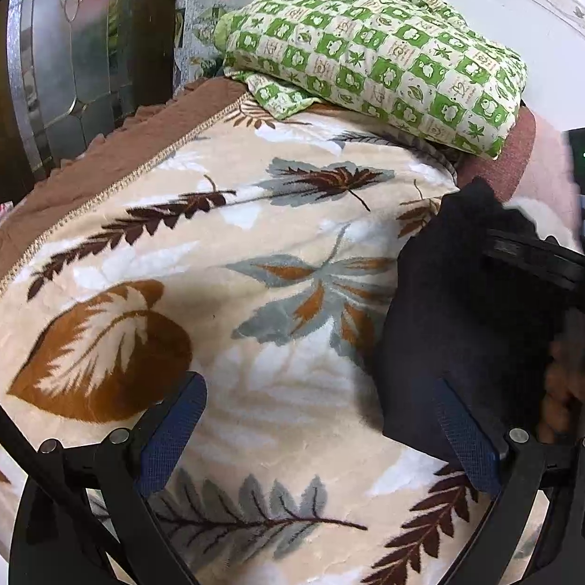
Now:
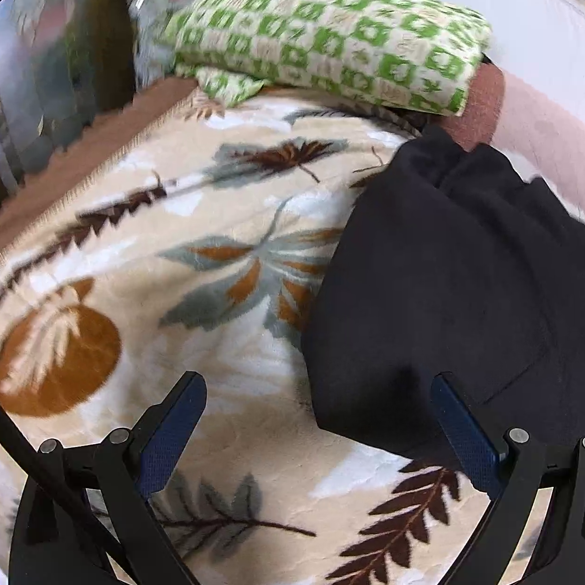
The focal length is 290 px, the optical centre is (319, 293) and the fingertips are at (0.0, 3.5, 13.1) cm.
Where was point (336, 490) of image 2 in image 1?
[385, 490]
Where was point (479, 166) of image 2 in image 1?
[517, 221]
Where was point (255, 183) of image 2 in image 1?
[310, 204]
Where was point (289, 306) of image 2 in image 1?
[350, 328]
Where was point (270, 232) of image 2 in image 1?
[331, 256]
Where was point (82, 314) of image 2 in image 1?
[152, 321]
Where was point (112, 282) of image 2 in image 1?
[183, 290]
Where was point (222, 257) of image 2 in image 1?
[291, 276]
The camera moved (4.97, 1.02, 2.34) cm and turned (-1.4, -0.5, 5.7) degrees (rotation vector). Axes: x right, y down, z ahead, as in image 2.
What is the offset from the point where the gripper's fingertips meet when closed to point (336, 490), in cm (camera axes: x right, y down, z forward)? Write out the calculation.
In image 1: (385, 490)
Lens distortion: too large to triangulate
Estimated depth ≈ 13.9 cm
Right of the camera ≈ 1.0 cm
Down from the camera ≈ 11.4 cm
From the fingertips = (right, down, depth) − fingertips = (1.0, 11.4, 13.9) − (0.0, 3.5, 13.1) = (1.0, 7.9, 0.8) cm
Would the fingertips close on that exact spot? no
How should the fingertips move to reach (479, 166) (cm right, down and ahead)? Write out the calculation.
In image 1: (517, 221)
Lens distortion: too large to triangulate
Estimated depth ≈ 18.4 cm
Right of the camera ≈ 12.4 cm
Down from the camera ≈ -9.9 cm
From the fingertips = (right, down, depth) − fingertips = (12.4, -9.9, 18.4) − (0.0, 3.5, 13.1) = (12.4, -13.4, 5.3) cm
Would the fingertips close on that exact spot? no
